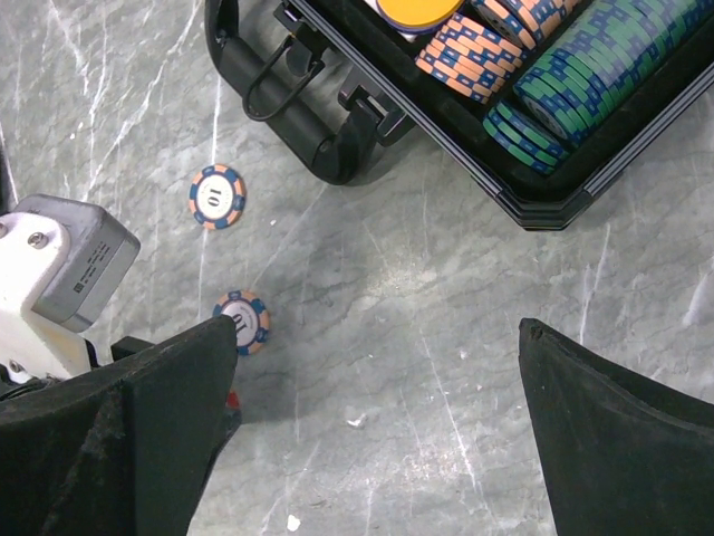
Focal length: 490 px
[request] Does the point at <635, 66> appear deeper in the image than the case handle @ <292, 101>?
[reply] No.
[request] Which is closer to where the photo was taken from, the point at <324, 77> or the point at <698, 361>?
[reply] point at <698, 361>
[request] Check whether the point at <330, 154> lies at a greater depth than the point at <562, 75>.
[reply] Yes.
[request] Camera distance of the point at <637, 238>, in mm? Number only.
[reply] 219
